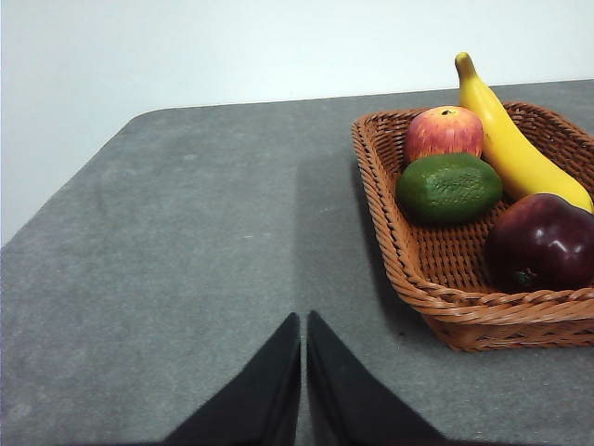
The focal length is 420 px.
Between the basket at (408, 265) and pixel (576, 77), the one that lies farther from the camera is pixel (576, 77).
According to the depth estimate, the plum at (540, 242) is 24cm from the camera.
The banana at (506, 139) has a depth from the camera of 37cm.
